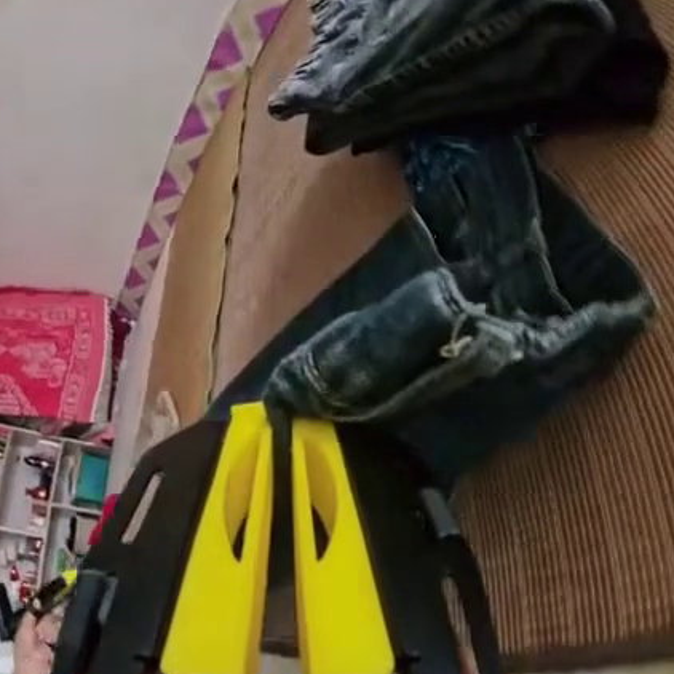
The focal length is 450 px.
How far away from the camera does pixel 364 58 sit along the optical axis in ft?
1.46

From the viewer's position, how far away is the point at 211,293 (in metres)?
1.32

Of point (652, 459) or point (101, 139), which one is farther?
point (101, 139)

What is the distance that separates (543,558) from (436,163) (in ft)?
1.23

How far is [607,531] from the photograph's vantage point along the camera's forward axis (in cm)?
23.2

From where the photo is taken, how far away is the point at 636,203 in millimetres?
288

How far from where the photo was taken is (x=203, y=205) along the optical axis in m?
1.86

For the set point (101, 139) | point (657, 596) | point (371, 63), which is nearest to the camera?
point (657, 596)

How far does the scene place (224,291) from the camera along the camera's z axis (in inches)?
47.69

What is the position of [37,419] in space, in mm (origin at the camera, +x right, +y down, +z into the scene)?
(-2195, 550, 2808)

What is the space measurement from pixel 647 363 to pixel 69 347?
355.5cm

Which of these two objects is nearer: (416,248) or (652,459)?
(652,459)

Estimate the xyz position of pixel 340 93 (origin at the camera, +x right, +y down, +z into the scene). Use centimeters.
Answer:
(0.9, -26.8, 46.4)

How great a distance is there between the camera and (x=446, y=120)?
1.394 feet

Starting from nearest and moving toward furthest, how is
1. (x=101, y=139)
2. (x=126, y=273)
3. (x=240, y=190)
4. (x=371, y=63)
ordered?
(x=371, y=63), (x=240, y=190), (x=101, y=139), (x=126, y=273)

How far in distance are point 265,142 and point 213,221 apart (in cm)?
40.6

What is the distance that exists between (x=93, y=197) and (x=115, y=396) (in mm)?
1572

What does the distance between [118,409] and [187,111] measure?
207.8 centimetres

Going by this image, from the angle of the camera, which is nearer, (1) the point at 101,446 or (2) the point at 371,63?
(2) the point at 371,63

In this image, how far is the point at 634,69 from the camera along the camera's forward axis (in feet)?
0.88

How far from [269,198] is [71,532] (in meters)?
3.15

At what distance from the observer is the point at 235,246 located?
1.25 meters

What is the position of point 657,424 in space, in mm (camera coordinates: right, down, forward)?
(194, 45, 231)
